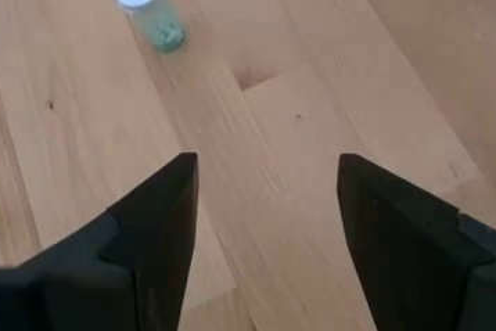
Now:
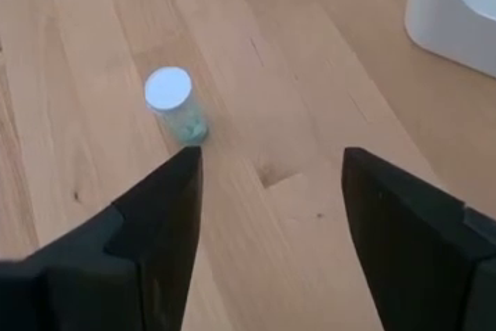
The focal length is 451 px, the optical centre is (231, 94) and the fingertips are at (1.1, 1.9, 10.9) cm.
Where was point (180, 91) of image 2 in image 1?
out of view
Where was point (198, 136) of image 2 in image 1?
[174, 40]
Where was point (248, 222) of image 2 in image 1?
[227, 125]
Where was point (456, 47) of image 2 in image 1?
out of view
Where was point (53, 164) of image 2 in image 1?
[26, 75]
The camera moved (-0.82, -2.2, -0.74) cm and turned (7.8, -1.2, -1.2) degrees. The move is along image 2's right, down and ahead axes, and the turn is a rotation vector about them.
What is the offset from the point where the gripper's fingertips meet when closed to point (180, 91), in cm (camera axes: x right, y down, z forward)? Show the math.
In image 1: out of view, so can't triangulate
Depth by eye ≈ 24.2 cm
Right of the camera = (x − centre x) × depth ÷ focal length = (180 − 231) × 24.2 ÷ 451 = -2.7 cm
Down from the camera = (y − centre y) × depth ÷ focal length = (91 − 94) × 24.2 ÷ 451 = -0.2 cm
Offset = (right, down, depth) − fingertips = (-2.7, -0.2, 24.2) − (1.1, 1.9, 10.9) = (-3.8, -2.1, 13.3) cm
If I closed now, would that point be between the fingertips? no
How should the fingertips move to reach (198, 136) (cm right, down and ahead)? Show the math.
In image 1: (174, 40)
Lens distortion: small
Corrected for the turn = (174, 40) rotated by (-7.8, 1.2, 1.2) degrees = (184, 101)
Shift in y = 101 − 136 = -35 px
Pixels from centre = 101 − 94 = 7 px
Depth = (focal length × move down − pixels from centre × move ahead) ÷ shift = (451 × (-2.2) − 7 × (-0.74)) ÷ (-35) = (-992.2 − (-5.18)) ÷ (-35) = -987.02 ÷ (-35) = 28.2 cm
Right of the camera = (x − centre x) × depth ÷ focal length = (198 − 231) × 28.2 ÷ 451 = -2.1 cm
Down from the camera = (y − centre y) × depth ÷ focal length = (136 − 94) × 28.2 ÷ 451 = 2.6 cm
Offset = (right, down, depth) − fingertips = (-2.1, 2.6, 28.2) − (1.1, 1.9, 10.9) = (-3.2, 0.7, 17.3) cm
If I closed now, would that point be between the fingertips? no
